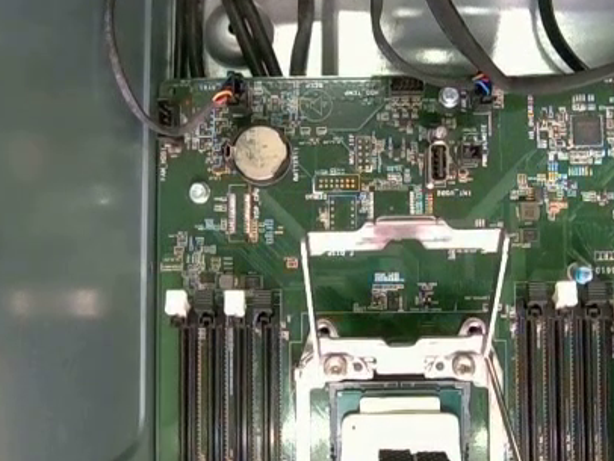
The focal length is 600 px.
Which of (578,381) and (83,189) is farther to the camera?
(578,381)

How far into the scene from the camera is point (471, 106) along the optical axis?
0.723 feet

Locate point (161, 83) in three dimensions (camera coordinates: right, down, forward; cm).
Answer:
(-5.6, -5.7, 23.6)

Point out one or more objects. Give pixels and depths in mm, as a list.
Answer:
- cpu (400, 426): 210 mm

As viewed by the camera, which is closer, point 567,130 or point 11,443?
point 11,443

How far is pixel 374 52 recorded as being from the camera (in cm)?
23.9

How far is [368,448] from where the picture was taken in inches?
8.31

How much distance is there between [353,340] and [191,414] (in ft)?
0.22

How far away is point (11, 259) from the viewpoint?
0.15 m

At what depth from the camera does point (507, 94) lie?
0.22 meters

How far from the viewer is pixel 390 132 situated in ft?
0.73

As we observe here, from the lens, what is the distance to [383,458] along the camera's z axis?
0.14m

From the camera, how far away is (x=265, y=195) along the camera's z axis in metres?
0.23

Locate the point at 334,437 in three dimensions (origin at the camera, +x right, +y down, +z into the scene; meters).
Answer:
(0.010, 0.075, 0.218)

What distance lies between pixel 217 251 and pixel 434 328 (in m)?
0.09

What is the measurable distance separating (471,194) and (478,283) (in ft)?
0.11

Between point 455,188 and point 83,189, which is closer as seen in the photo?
point 83,189

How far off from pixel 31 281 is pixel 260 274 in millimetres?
88
